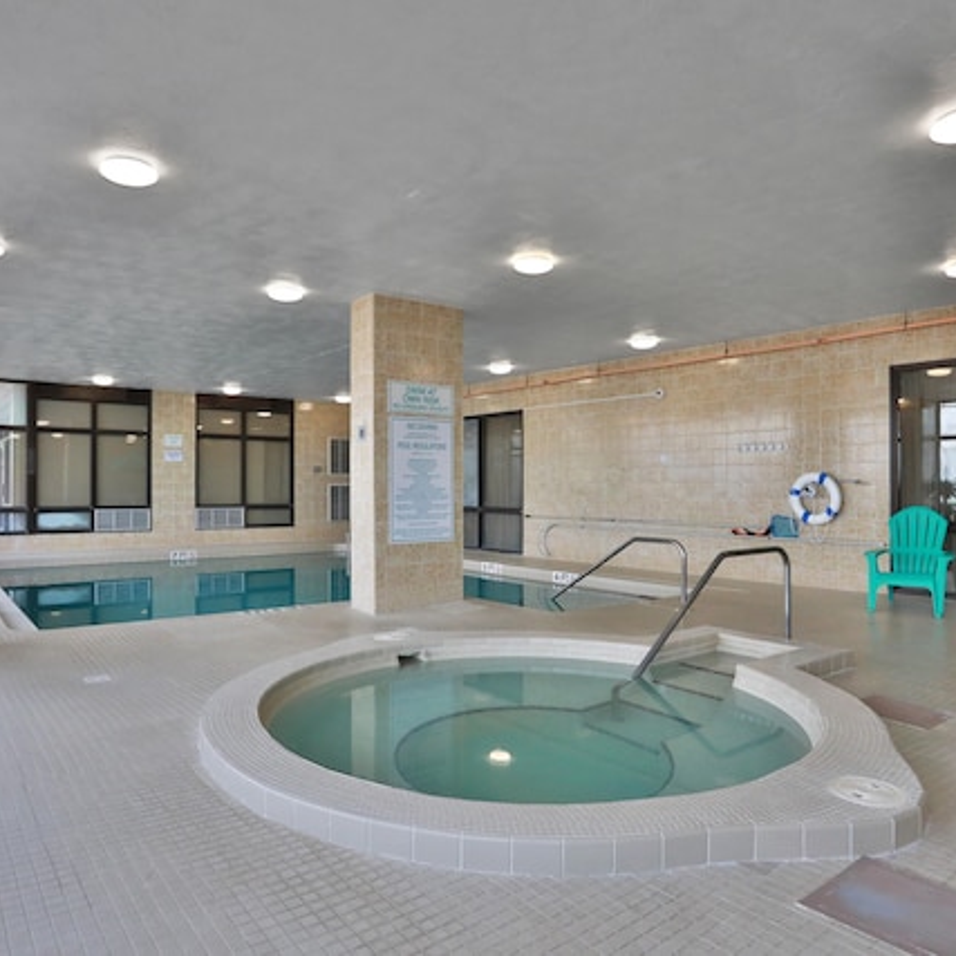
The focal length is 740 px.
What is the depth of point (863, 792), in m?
2.35
